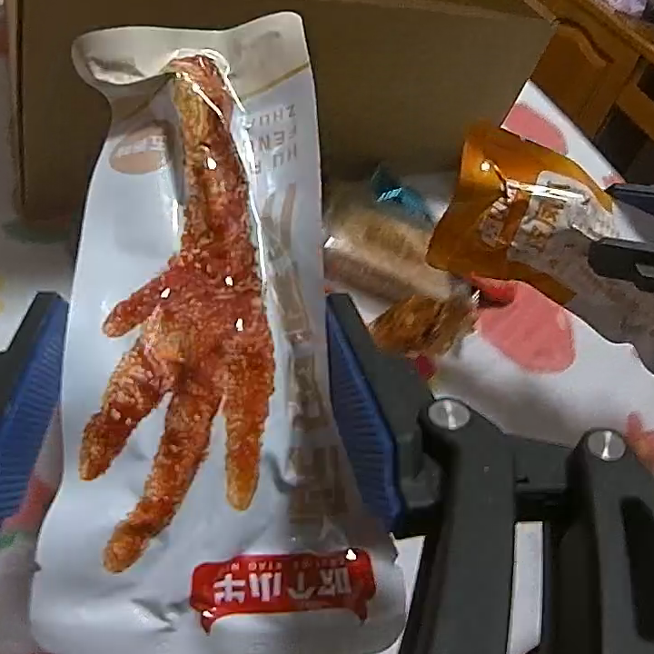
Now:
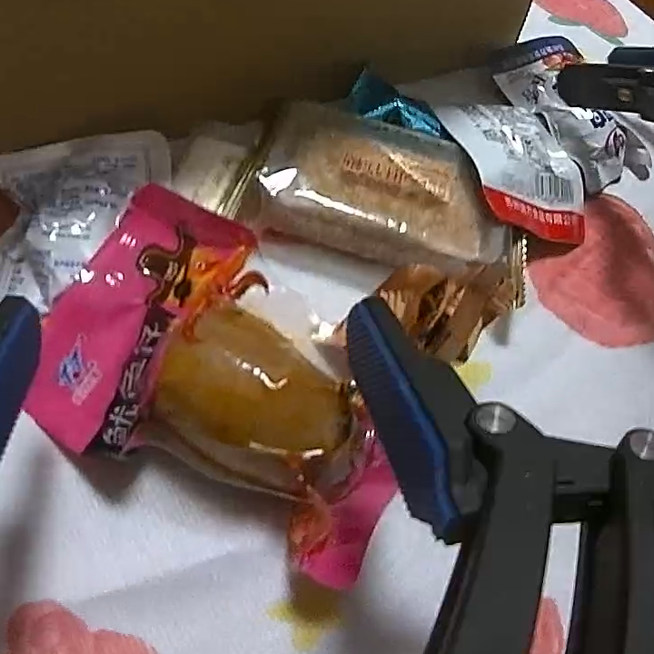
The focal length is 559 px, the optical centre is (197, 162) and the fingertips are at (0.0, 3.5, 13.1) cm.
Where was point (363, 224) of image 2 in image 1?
[377, 270]
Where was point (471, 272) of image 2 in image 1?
[444, 306]
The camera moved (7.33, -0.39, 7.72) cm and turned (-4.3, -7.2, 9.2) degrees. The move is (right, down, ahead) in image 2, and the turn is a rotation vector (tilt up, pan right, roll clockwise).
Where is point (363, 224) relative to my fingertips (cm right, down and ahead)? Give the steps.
Match in image 1: (377, 270)
Lens distortion: too large to triangulate
Depth: about 16.9 cm
Right of the camera: about 5.2 cm
Down from the camera: about 2.0 cm
From the fingertips = (right, down, depth) - fingertips = (5.2, 2.0, 16.9) - (0.0, 3.5, 13.1) = (5.2, -1.5, 3.8) cm
Between the fingers? no
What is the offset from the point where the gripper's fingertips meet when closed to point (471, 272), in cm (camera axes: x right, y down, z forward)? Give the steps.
Match in image 1: (444, 306)
Lens distortion: too large to triangulate
Depth: about 15.4 cm
Right of the camera: about 8.4 cm
Down from the camera: about 3.4 cm
From the fingertips = (right, down, depth) - fingertips = (8.4, 3.4, 15.4) - (0.0, 3.5, 13.1) = (8.4, -0.1, 2.3) cm
Between the fingers? no
